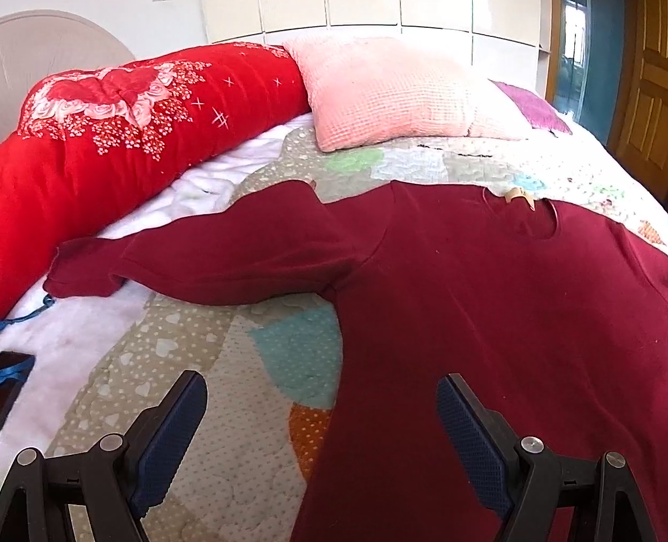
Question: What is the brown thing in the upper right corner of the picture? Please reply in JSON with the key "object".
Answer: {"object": "wooden door"}

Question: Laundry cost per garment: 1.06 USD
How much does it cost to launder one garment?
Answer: Laundering one garment costs 1.06 USD.

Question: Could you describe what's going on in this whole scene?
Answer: A dark red long-sleeved top is spread out on a bed with a patchwork quilt, and the two jaws of a gripper reach in from the bottom of the view. Behind the top are a bright red bundle with a floral pattern and some pillows. A wooden door stands at the far right.

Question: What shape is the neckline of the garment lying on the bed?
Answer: The neckline is round.

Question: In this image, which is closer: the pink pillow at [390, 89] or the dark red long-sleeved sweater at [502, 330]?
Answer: the dark red long-sleeved sweater

